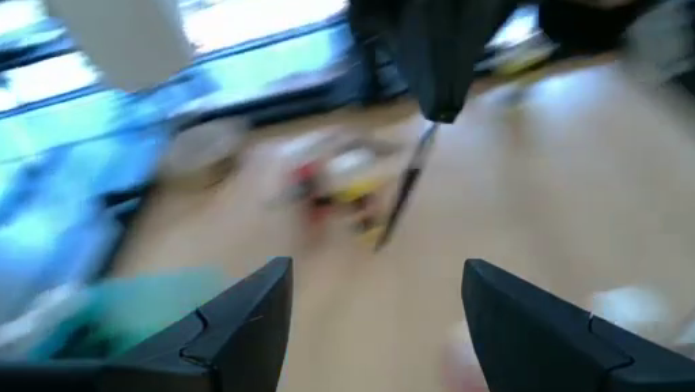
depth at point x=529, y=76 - 0.653 m
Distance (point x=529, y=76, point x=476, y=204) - 0.278 m
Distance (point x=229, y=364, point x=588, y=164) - 0.521 m
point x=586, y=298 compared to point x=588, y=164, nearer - point x=586, y=298
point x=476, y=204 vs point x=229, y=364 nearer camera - point x=229, y=364
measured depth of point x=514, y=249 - 0.430 m
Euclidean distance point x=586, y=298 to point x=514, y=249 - 0.077 m
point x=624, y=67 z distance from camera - 0.614 m
